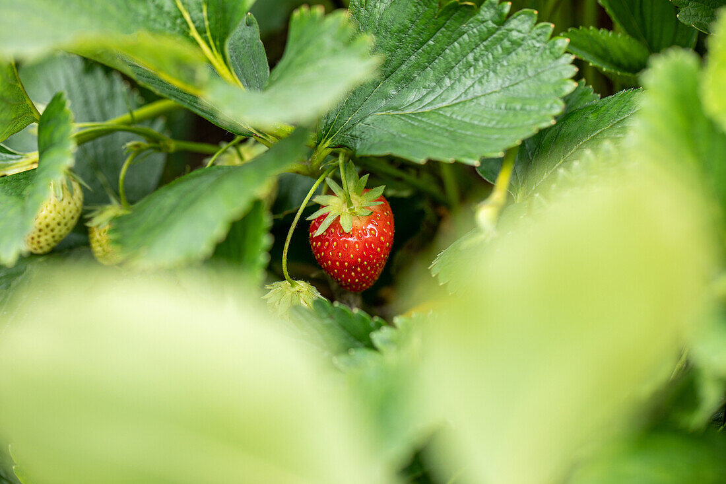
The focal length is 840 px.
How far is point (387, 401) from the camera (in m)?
0.20
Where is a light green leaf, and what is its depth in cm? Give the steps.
Position in the image: (197, 208)
Edges: (125, 252), (305, 140)
Span in pixels = √((305 - 125)² + (252 - 140)²) = 212 px
Actual span ≈ 5.5 cm
Distance from the camera = focal length × actual span / span in pixels = 840 × 5.5 / 212 = 21.8 cm
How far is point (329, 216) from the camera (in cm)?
28.7
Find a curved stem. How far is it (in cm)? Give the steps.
Position in the image: (296, 223)
Edges: (282, 274), (332, 168)
Span in pixels = √((332 - 282)² + (274 - 168)²) = 117 px
Actual span ≈ 3.7 cm
Distance from the camera = focal length × actual span / span in pixels = 840 × 3.7 / 117 = 26.6 cm
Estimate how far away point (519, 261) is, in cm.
18.8
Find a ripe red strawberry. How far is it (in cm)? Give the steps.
Position in the image: (352, 233)
Edges: (352, 290), (354, 169)
Span in pixels = √((354 - 352)² + (290 - 169)²) = 121 px
Actual span ≈ 4.2 cm
Distance from the camera = focal length × actual span / span in pixels = 840 × 4.2 / 121 = 29.2 cm
